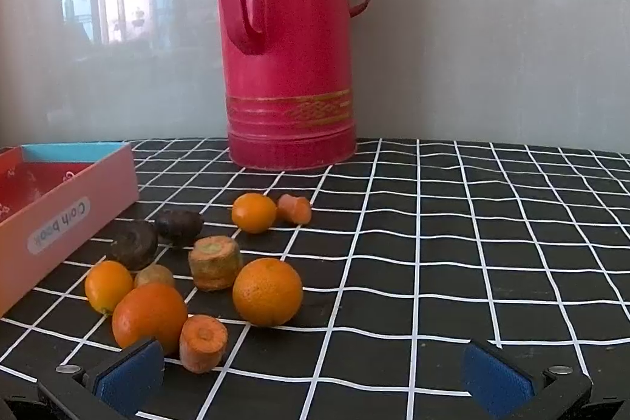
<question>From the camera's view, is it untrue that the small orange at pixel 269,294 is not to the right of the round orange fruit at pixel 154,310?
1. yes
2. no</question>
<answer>1.</answer>
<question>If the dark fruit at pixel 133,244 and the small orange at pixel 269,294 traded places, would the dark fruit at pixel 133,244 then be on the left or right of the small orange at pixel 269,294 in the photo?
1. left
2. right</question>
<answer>2.</answer>
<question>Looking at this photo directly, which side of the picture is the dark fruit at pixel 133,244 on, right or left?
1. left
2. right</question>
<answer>1.</answer>
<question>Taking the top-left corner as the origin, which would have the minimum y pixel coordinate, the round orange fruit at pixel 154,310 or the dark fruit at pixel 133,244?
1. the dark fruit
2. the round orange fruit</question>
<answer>1.</answer>
